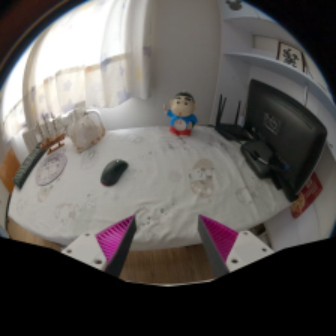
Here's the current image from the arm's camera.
the cartoon boy figurine at pixel column 183, row 114 to the dark computer mouse at pixel column 113, row 171 dist: 38.8 cm.
point column 119, row 132 / the white patterned tablecloth at pixel column 158, row 188 distance: 42.1 cm.
relative depth the cartoon boy figurine at pixel column 183, row 114 wrt point column 194, row 228: 22.9 cm.
camera range to the white patterned tablecloth at pixel column 158, row 188: 42.6 cm.
point column 194, row 228 to point column 180, row 177 dist: 19.1 cm.
farther item, point column 119, row 132 vs point column 180, row 177: Point column 119, row 132.
